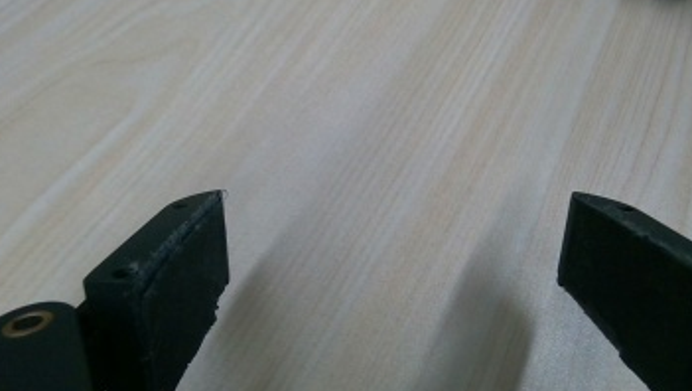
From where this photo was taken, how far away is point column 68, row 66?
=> 5.7 in
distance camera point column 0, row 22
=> 6.0 in
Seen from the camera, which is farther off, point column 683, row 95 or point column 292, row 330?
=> point column 683, row 95
